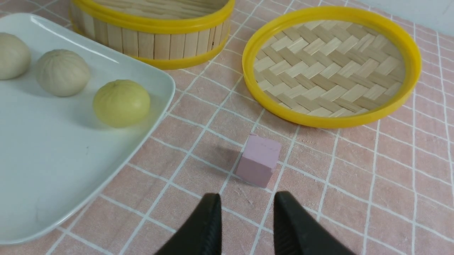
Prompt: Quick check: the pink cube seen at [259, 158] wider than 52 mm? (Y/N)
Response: N

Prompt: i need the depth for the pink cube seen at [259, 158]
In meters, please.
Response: 0.307

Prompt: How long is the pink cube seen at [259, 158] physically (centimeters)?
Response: 4.7

